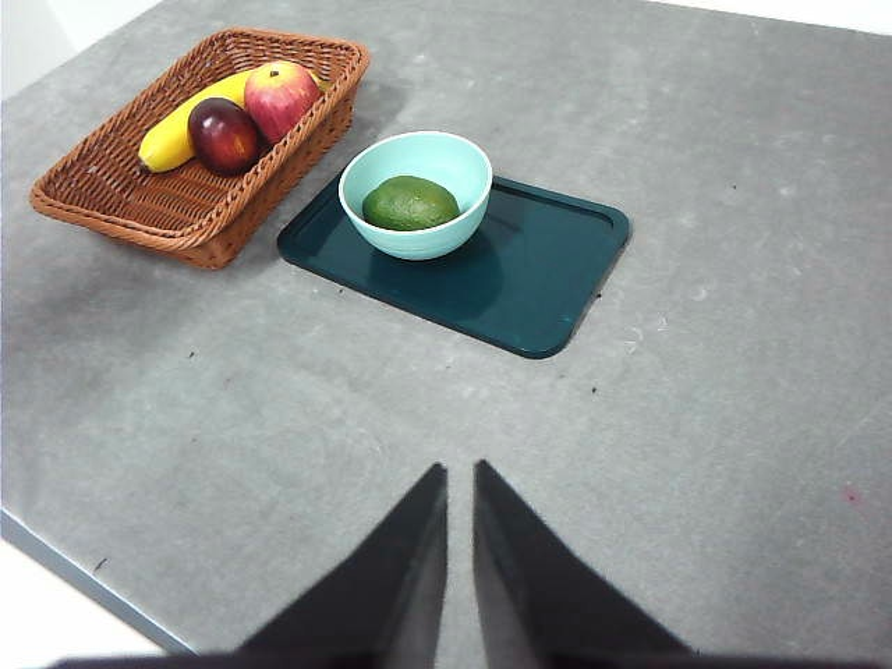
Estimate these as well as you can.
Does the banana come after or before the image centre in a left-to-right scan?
before
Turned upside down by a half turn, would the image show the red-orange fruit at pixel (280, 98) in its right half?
yes
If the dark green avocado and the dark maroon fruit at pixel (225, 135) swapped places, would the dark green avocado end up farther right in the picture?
no
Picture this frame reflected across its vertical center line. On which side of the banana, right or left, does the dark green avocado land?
left
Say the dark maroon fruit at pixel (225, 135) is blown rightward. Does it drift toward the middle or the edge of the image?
the middle
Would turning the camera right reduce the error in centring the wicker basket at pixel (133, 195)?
no
